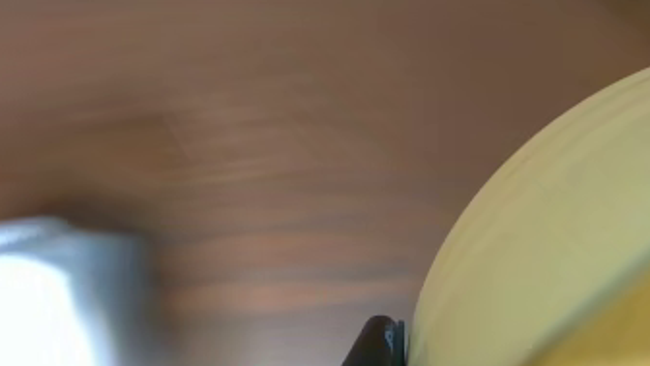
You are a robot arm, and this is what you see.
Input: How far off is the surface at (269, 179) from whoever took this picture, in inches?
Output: 14.7 in.
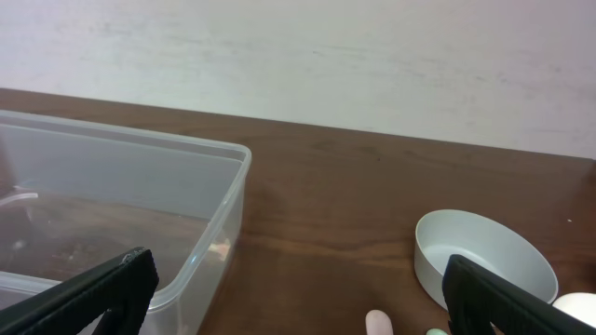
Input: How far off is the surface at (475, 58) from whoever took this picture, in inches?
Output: 20.7 in.
